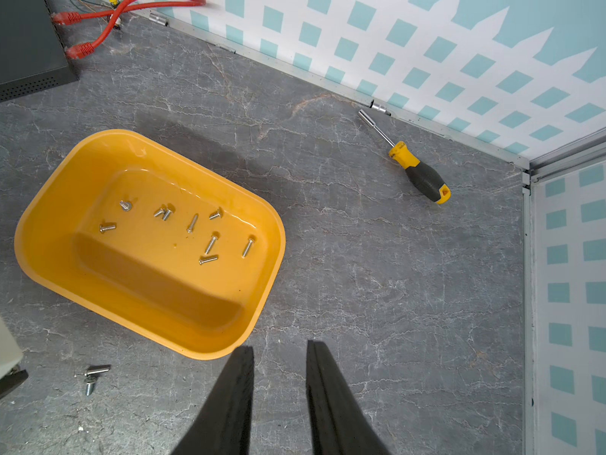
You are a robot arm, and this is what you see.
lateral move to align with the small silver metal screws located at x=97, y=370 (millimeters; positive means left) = +202
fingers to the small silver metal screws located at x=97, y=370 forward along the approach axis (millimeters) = 116
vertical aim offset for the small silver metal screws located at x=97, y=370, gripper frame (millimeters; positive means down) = +173
